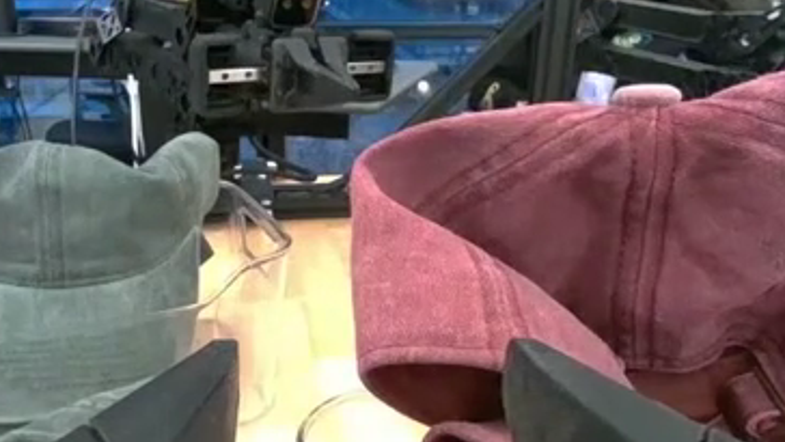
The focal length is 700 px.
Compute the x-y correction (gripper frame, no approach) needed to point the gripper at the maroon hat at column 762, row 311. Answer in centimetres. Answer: 13.0 cm to the right, 3.7 cm down
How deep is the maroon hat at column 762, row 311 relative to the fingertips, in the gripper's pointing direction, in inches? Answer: Roughly 4.0 in
